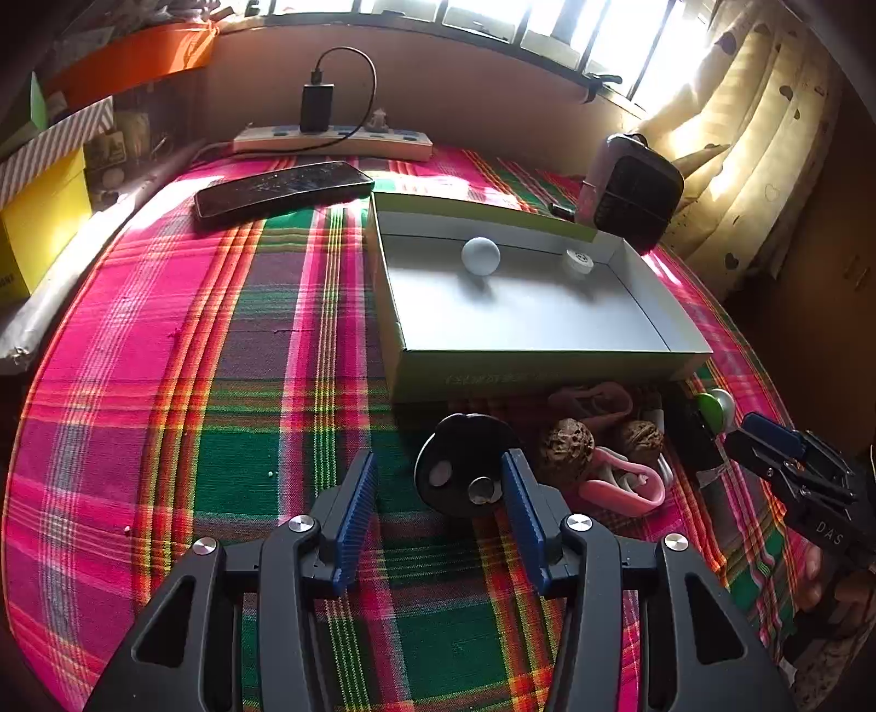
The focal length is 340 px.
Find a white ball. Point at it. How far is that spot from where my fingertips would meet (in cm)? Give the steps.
Where the fingertips would meet: at (437, 459), depth ≈ 13.1 cm
White ball: at (482, 256), depth ≈ 21.1 cm
Ahead = object depth − fingertip depth = 21.1 − 13.1 = 8.0 cm
Right of the fingertips ≈ 2.9 cm
Down from the fingertips ≈ -11.1 cm
Total distance = √(ahead² + right² + down²) = √(8.0² + 2.9² + (-11.1)²) = 14.0 cm
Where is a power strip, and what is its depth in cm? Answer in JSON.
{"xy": [399, 144], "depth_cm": 34.7}
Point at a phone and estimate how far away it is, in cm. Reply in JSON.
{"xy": [272, 194], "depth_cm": 22.5}
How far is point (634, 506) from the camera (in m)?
0.129
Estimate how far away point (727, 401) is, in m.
0.176
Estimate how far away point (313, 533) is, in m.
0.073
